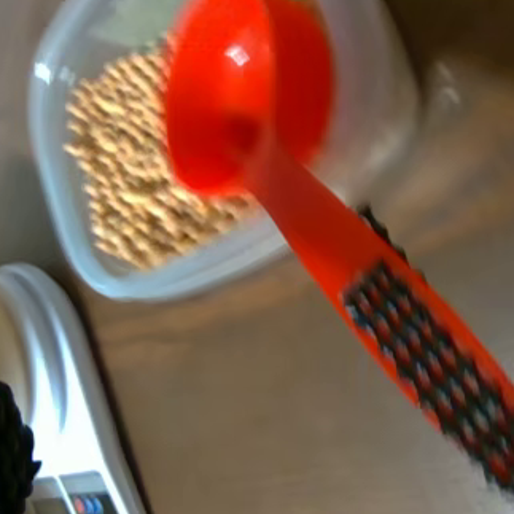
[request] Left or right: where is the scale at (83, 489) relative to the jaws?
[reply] Hmm, left.
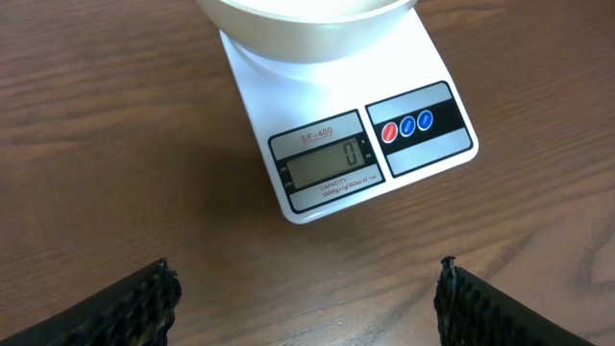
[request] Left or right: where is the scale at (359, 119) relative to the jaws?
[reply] Hmm, right.
